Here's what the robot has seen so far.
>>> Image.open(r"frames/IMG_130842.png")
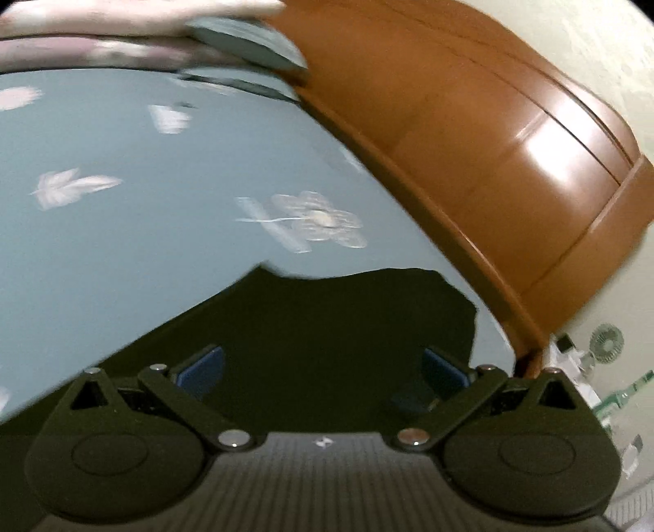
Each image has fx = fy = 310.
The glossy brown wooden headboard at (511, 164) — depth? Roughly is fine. 57 centimetres
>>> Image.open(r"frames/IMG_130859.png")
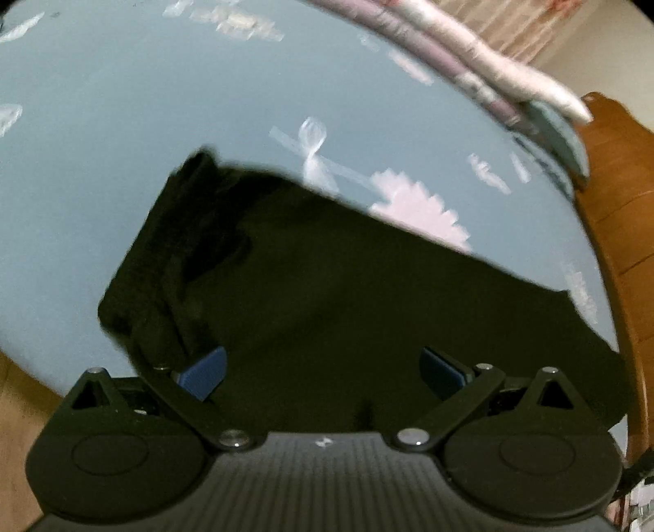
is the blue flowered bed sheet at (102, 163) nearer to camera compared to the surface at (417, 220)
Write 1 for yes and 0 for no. 1
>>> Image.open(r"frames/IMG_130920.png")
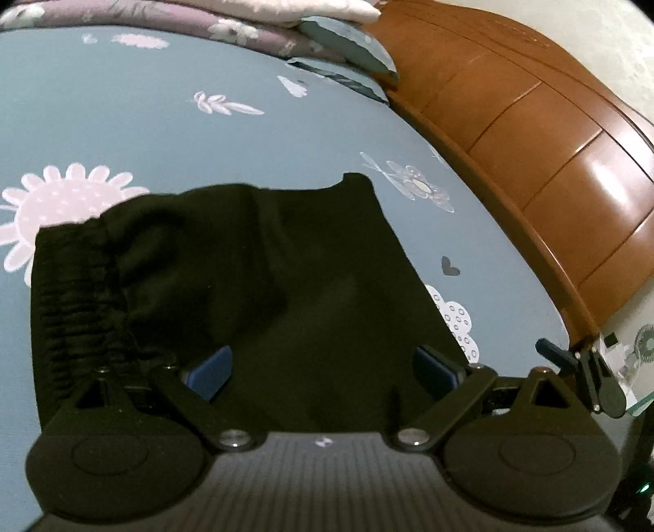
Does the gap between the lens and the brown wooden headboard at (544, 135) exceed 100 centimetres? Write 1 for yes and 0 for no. 0
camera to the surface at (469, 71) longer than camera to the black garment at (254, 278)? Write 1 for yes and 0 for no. 1
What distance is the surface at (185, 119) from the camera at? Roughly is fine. 32 centimetres
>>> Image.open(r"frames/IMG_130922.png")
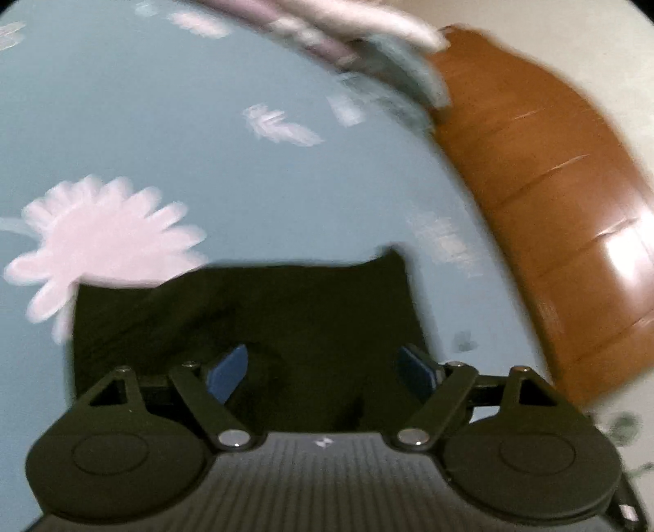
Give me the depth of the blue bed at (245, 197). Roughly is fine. 28 centimetres
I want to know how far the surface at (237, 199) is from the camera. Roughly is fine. 27 centimetres
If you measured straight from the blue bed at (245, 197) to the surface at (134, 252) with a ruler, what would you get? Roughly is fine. 13 centimetres
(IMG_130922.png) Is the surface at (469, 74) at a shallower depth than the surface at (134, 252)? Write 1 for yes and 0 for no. 0
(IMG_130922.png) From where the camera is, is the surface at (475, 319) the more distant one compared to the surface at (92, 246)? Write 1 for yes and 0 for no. 1
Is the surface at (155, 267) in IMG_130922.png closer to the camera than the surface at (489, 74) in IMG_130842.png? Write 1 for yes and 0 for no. 1
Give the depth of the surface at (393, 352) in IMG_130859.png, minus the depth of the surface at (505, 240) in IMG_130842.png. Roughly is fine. -39 centimetres
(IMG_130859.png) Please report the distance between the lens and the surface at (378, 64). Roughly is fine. 53 centimetres
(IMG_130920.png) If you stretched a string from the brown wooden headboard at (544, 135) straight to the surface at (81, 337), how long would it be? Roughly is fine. 98 centimetres
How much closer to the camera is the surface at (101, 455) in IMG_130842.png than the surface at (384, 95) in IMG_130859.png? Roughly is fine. 40 centimetres
